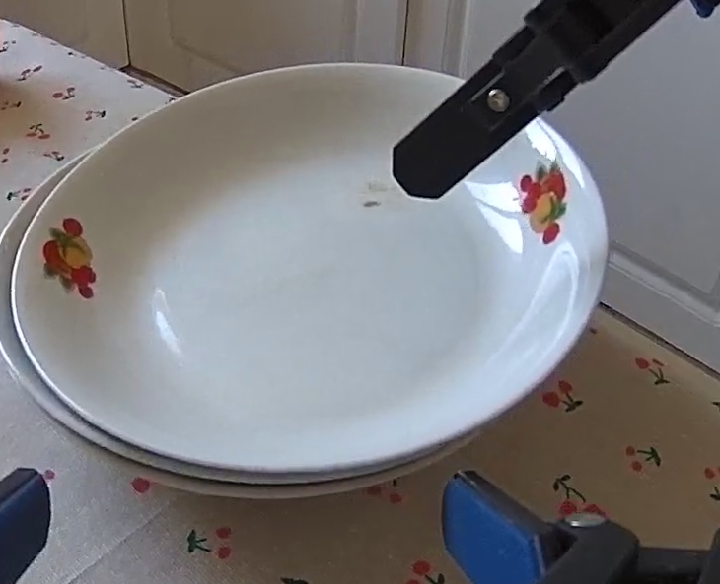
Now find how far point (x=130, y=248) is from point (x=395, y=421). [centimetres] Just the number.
9.7
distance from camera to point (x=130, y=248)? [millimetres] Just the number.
211
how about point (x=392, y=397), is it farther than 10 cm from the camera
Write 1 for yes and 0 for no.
1
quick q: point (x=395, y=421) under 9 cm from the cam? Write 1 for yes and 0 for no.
0
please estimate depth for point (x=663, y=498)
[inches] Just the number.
8.5
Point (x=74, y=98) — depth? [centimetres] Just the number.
37.9
